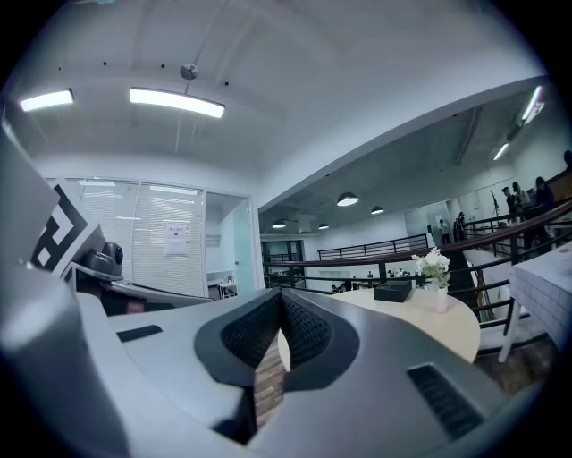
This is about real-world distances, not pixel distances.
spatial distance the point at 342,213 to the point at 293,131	4.91 metres
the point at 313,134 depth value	1.75 metres
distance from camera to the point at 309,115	1.80 metres
